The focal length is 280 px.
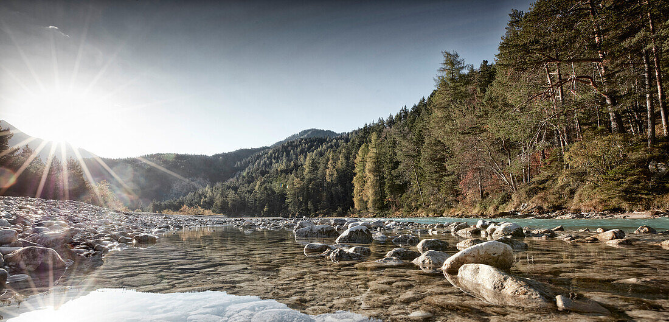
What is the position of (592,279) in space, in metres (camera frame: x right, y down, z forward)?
(3.33, 1.53, 3.58)

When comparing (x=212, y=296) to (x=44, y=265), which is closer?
(x=212, y=296)

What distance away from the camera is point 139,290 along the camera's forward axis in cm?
381

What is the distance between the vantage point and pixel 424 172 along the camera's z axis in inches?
1419

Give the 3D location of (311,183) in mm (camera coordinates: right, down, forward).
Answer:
(-6135, 6053, 74375)

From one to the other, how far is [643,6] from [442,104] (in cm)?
2270

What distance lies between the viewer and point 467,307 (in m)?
2.81

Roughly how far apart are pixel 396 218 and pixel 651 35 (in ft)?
86.8

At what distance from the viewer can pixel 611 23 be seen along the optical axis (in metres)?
12.0

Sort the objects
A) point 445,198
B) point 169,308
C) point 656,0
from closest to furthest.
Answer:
point 169,308 → point 656,0 → point 445,198

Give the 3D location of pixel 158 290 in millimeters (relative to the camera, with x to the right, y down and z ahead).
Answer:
(-2424, 1784, 3807)

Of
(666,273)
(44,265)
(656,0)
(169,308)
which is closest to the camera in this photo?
(169,308)

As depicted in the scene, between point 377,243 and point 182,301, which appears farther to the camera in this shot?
point 377,243

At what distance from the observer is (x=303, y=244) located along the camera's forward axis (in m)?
9.86

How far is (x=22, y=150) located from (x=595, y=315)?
2235 inches

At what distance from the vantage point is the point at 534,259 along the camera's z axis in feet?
17.5

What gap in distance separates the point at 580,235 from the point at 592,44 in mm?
9861

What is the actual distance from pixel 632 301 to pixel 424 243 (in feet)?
15.9

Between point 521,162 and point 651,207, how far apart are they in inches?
274

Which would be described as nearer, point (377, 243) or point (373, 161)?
point (377, 243)

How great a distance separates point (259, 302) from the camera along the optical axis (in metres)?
3.21

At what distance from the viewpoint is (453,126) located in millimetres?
28203

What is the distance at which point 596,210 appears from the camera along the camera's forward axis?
1478 centimetres
